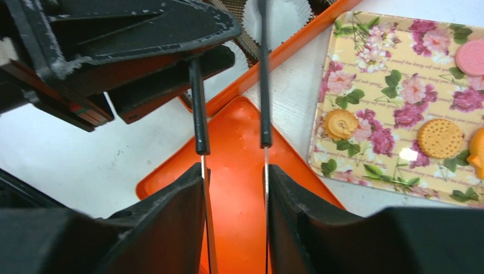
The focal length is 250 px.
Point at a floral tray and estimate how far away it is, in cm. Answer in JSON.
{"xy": [394, 79], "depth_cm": 31.5}
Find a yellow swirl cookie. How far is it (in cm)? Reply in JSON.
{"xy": [340, 125], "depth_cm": 31.9}
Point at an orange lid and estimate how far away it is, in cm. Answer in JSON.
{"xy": [236, 158], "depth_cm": 33.7}
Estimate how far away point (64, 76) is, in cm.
9.0
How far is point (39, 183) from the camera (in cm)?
37.1
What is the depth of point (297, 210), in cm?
7.6
